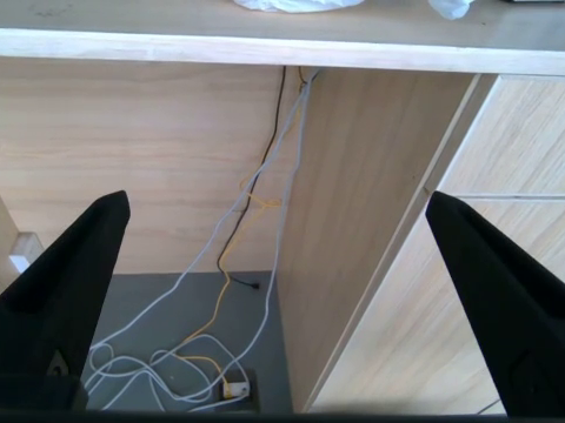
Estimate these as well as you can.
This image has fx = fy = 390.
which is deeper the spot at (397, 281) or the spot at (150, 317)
It would be the spot at (150, 317).
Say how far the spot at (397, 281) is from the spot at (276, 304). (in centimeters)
That's roughly 78 centimetres.
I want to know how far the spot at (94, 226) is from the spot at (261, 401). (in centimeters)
111 centimetres or so.
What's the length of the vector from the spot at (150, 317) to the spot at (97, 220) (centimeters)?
Approximately 119 centimetres.
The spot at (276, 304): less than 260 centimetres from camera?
Yep.
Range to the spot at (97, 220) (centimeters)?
Approximately 12 centimetres.
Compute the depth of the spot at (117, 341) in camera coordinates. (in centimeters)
Roughly 115 centimetres.
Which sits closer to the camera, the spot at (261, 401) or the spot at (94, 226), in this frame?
The spot at (94, 226), it seems.
